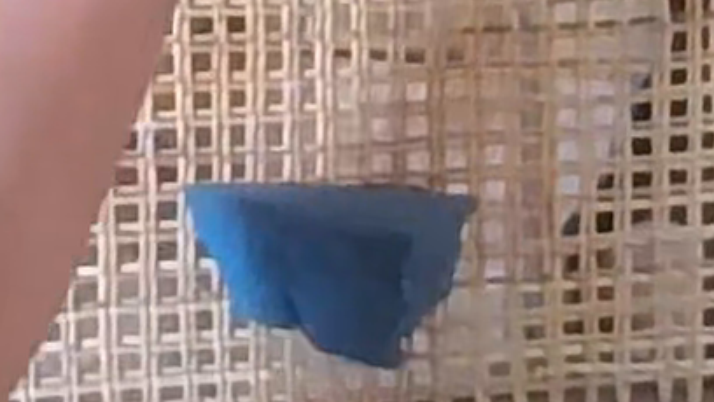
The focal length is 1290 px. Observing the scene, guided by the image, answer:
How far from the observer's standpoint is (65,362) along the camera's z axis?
1.650 ft

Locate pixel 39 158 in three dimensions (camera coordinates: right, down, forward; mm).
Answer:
(-92, -12, 372)

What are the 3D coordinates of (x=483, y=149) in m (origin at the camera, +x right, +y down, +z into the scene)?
(0.052, -0.021, 0.537)

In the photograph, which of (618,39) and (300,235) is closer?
(300,235)

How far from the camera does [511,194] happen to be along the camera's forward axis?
1.769 ft

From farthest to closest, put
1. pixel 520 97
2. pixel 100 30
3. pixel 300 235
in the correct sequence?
pixel 520 97 > pixel 300 235 > pixel 100 30

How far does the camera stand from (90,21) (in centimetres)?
37.9

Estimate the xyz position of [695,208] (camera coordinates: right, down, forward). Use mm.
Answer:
(143, 3, 551)

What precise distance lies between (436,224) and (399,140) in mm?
60

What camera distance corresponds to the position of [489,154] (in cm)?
53.7

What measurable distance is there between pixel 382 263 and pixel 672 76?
17.0cm

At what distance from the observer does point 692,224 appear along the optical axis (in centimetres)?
55.2

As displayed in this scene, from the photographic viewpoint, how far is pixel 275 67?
521 millimetres

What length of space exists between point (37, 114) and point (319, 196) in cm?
14.7

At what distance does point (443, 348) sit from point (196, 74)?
0.15m

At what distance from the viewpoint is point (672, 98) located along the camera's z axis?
553 millimetres

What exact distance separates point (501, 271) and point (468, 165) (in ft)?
0.15

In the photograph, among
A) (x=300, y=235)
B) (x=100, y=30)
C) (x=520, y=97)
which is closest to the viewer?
(x=100, y=30)

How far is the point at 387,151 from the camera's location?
530 mm

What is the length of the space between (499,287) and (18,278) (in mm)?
227

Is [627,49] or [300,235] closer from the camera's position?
[300,235]

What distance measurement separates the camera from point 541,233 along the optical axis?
54.2 centimetres

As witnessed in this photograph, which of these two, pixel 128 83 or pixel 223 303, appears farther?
pixel 223 303
